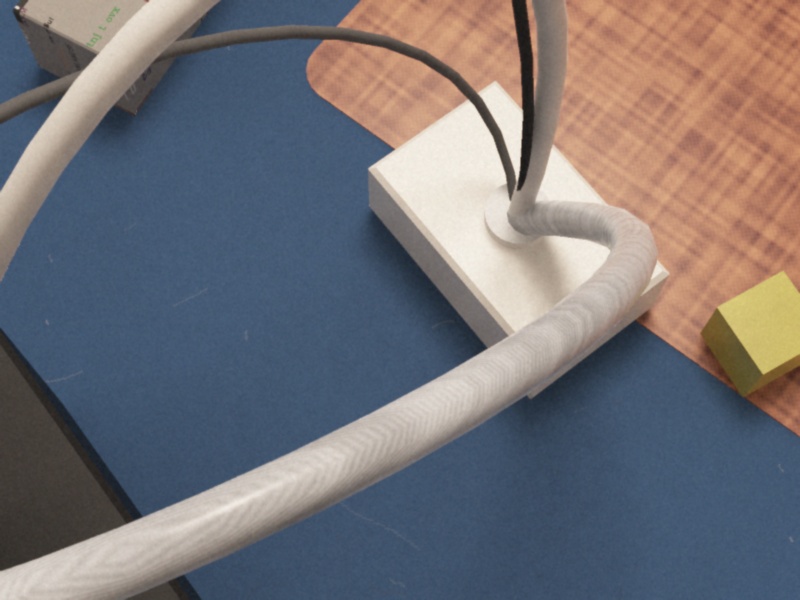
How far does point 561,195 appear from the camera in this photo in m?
0.46

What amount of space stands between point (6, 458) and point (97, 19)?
0.18 metres

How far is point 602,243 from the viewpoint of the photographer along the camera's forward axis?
38.7cm

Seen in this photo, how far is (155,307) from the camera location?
48.3 centimetres

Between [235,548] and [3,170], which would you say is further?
[3,170]

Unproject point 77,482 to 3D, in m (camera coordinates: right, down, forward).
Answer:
(-0.085, 0.048, 0.356)

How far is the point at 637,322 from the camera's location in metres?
0.48

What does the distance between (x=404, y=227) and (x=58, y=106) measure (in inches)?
9.48

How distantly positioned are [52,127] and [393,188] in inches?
9.02

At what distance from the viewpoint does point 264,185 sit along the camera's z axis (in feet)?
1.64

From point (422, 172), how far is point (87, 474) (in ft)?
0.54

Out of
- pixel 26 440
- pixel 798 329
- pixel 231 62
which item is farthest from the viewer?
pixel 231 62

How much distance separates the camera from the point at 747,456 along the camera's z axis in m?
0.47

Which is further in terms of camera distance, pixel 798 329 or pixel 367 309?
pixel 367 309

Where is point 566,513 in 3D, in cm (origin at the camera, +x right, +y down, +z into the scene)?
(5.6, 7.2, 45.8)

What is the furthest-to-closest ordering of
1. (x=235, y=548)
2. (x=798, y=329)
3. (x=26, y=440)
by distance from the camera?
(x=798, y=329) → (x=26, y=440) → (x=235, y=548)

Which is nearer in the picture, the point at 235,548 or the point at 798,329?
the point at 235,548

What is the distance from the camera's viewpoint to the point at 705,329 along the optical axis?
18.65 inches

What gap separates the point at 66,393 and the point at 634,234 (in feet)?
0.74

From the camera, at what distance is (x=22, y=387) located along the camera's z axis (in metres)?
0.36

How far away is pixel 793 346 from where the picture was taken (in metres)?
0.45

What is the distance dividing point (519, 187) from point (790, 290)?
0.342 feet

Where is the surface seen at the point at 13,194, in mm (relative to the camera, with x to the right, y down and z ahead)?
(-71, -19, 248)
